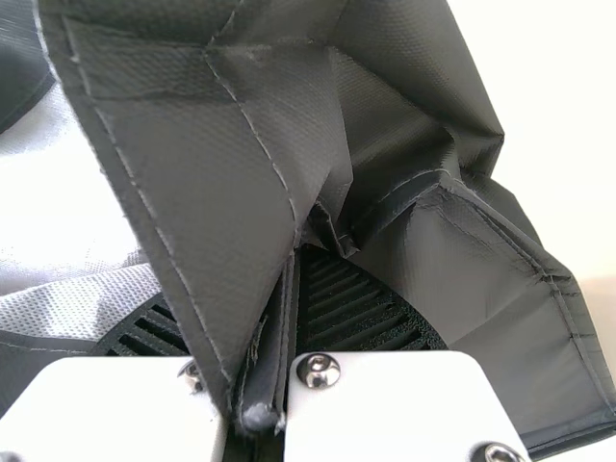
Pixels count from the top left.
The picture puts pixel [590, 256] at a depth of 314 millimeters.
The distance between the lens and pixel [585, 202] is 339 millimeters.
Measured from the camera, pixel [600, 158] is 301 millimeters away.
Looking at pixel [599, 152] and pixel [558, 186], the one further back is pixel [558, 186].
The distance from the camera to pixel [540, 172] is 359 millimeters.
The camera depth at pixel [558, 132] is 305 millimeters.
